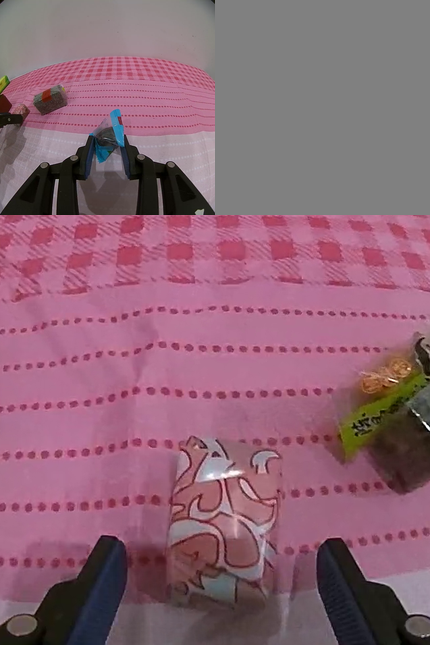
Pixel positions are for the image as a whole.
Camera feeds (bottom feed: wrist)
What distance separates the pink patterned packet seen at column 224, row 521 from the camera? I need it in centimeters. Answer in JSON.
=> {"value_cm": 11}
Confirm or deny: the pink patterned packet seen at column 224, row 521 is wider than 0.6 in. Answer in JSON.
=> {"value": true}
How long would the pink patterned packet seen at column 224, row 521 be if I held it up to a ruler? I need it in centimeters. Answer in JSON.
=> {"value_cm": 5}
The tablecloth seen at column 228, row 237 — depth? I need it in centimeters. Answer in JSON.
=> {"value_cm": 20}
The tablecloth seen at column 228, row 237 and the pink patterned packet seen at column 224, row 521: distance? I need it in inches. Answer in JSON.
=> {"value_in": 6}
